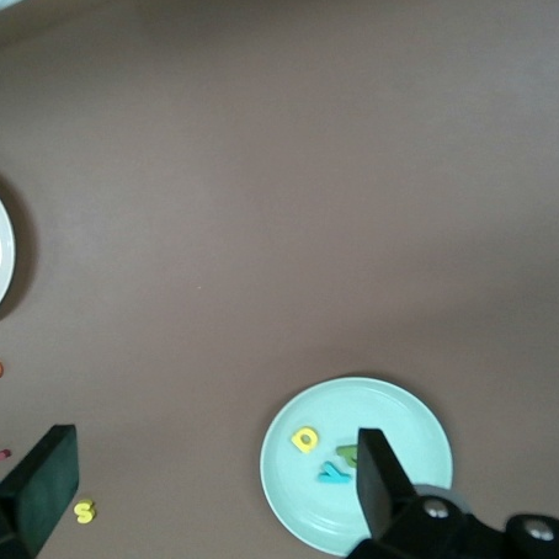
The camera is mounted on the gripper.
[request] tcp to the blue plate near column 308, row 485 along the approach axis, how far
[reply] around 33.2 centimeters
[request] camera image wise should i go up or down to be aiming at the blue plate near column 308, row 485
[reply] down
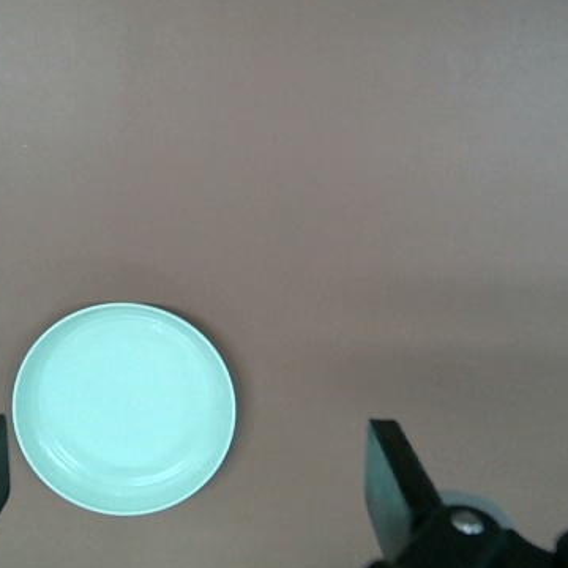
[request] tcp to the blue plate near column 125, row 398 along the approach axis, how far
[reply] around 37.9 centimeters
